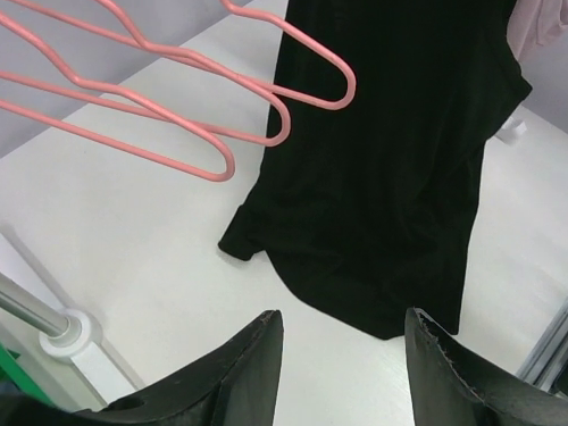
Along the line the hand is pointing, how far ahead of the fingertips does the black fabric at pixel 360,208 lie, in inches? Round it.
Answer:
13 in
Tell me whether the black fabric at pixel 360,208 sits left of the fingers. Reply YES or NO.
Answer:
NO
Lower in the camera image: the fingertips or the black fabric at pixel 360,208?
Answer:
the fingertips
